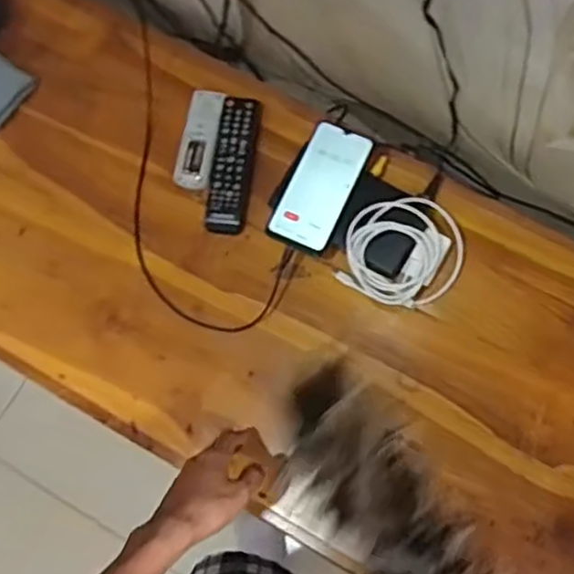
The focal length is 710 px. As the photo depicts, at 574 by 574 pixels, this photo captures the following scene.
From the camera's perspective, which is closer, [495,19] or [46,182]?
[495,19]

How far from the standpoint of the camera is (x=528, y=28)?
0.589 metres

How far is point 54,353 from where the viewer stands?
0.867m

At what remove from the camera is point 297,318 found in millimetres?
825

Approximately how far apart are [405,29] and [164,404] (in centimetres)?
51.2

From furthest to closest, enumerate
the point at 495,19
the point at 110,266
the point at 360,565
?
the point at 110,266 → the point at 360,565 → the point at 495,19

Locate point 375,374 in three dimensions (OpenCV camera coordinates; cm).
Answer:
(10.0, 9.7, 79.2)

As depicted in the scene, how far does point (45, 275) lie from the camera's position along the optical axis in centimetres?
85.6

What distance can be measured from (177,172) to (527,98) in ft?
1.384

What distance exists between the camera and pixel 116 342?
86.9 cm

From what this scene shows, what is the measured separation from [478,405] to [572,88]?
356 millimetres

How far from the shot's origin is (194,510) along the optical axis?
25.08 inches

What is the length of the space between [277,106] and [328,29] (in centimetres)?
11.2

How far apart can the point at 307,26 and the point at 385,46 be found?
96 mm

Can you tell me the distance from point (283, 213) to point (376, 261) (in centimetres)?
11.9

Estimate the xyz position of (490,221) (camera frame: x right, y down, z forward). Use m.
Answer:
(0.242, -0.078, 0.815)

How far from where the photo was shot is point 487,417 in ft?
2.527

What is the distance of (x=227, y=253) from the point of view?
2.840 ft

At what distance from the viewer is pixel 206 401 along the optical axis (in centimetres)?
82.9

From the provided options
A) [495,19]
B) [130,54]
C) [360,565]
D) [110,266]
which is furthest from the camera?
[130,54]

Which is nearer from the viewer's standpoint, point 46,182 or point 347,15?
point 347,15

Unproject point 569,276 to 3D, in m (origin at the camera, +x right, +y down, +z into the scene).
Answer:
(0.321, -0.011, 0.770)

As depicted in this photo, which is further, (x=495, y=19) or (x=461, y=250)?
(x=461, y=250)
